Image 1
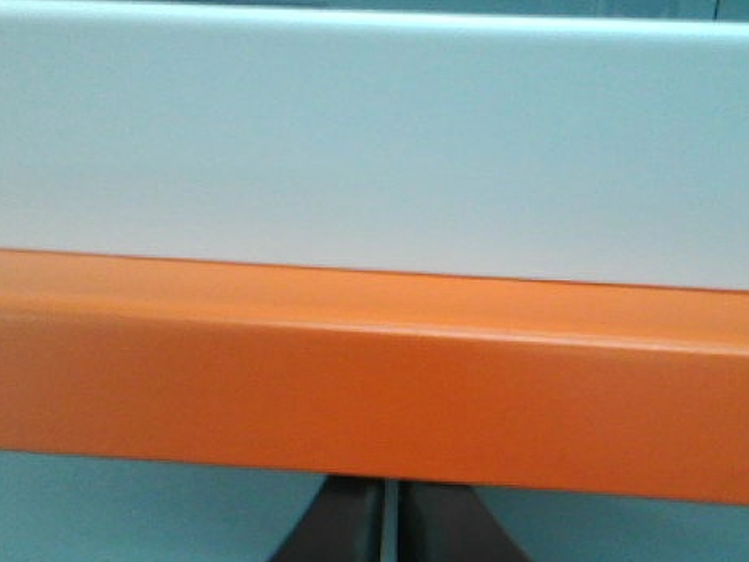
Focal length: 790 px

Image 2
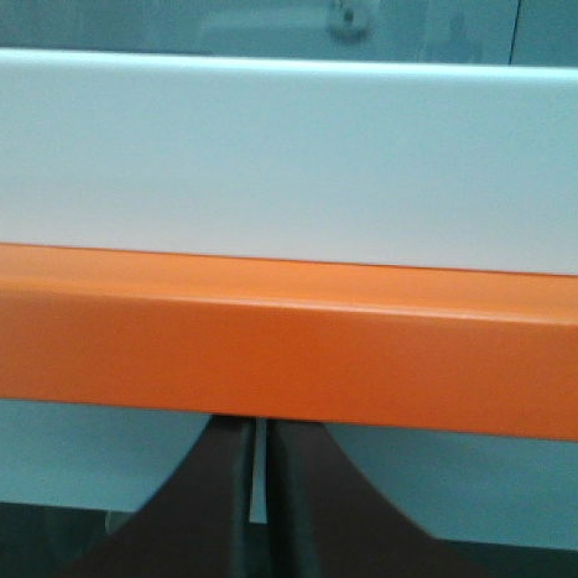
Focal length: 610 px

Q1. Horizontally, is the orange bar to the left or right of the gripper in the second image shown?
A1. right

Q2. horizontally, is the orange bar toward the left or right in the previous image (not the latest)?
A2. right

